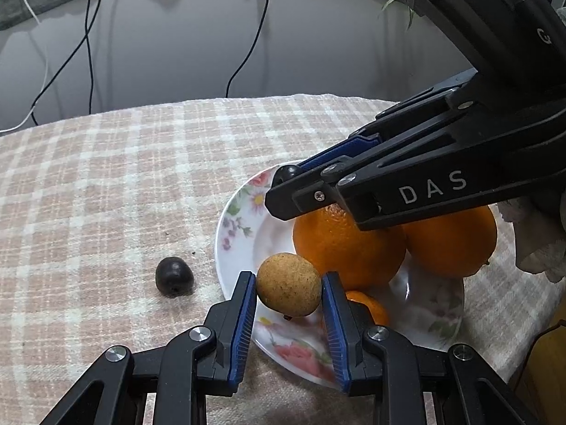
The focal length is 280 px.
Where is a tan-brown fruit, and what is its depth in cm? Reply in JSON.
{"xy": [288, 284], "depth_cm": 11.1}
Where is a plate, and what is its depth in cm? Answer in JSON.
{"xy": [424, 305], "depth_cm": 17.7}
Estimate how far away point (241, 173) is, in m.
0.253
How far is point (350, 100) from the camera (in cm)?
40.4
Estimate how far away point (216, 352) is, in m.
0.074
